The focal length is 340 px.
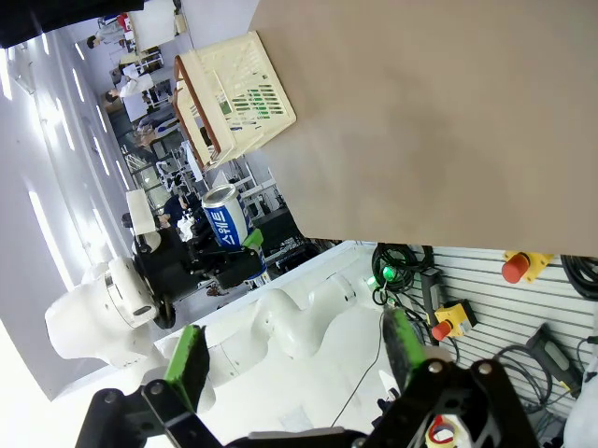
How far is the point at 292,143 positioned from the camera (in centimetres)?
84.5

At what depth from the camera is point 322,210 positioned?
86.7cm

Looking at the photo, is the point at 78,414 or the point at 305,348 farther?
the point at 78,414

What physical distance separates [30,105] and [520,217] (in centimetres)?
520.6

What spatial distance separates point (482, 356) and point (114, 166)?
6.544 metres

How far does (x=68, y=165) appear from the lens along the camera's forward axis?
3.987m

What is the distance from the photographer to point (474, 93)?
1.083 feet

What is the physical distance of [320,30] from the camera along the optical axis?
51.0 cm

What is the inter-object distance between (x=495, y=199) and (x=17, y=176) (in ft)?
12.700

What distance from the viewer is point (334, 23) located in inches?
18.50

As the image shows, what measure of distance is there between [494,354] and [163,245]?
74.6 cm

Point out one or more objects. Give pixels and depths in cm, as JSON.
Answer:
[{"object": "basket", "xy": [234, 93], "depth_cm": 68.1}, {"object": "held can", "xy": [225, 217], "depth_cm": 40.2}]

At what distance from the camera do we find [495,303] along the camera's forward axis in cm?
62.6

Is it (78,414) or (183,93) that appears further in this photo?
(78,414)

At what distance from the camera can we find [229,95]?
67.7 centimetres

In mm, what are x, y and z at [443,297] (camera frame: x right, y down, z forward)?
(347, 161, 780)

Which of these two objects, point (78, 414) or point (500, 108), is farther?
point (78, 414)

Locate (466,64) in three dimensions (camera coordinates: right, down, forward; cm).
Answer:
(18.4, -18.8, 31.8)
